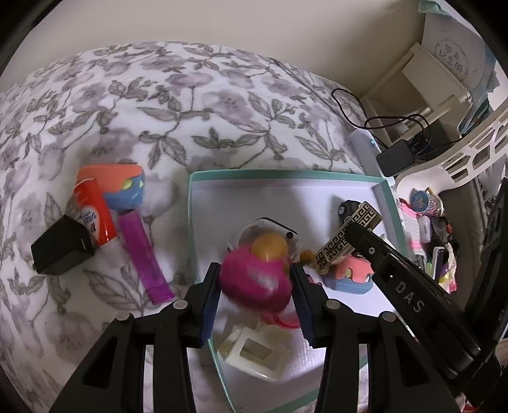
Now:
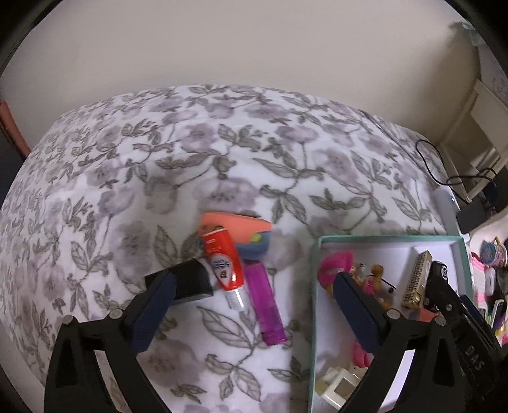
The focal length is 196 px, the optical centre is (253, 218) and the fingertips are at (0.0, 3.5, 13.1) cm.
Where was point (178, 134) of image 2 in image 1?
[72, 98]
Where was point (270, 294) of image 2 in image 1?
[146, 245]
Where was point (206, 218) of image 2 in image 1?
[81, 173]
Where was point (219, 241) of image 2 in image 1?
[86, 192]
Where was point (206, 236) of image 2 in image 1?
[75, 189]
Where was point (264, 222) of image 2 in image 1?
[136, 166]
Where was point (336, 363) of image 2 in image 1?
[239, 321]
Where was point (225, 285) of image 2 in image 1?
[97, 240]
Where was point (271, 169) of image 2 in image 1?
[152, 114]
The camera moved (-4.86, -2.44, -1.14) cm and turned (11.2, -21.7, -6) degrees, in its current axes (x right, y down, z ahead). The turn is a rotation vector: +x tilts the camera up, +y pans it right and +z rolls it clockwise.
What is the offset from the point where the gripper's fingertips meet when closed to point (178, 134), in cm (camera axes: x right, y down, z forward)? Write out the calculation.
Same point in image 1: (72, 98)
Lens distortion: too large to triangulate
Depth by eye: about 27.0 cm
Right of the camera: about -11.7 cm
Down from the camera: about -13.1 cm
From the fingertips = (right, down, depth) - fingertips = (-11.7, -13.1, 27.0) - (0.0, 3.5, 13.1) = (-11.7, -16.6, 13.9) cm
Between the fingers? no
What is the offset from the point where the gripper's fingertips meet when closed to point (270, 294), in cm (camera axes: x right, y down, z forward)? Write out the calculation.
Same point in image 1: (146, 245)
Lens distortion: too large to triangulate
Depth by eye: about 16.7 cm
Right of the camera: about 1.5 cm
Down from the camera: about 6.9 cm
From the fingertips = (right, down, depth) - fingertips = (1.5, 6.9, 16.7) - (0.0, 3.5, 13.1) = (1.5, 3.4, 3.6) cm
Between the fingers? no
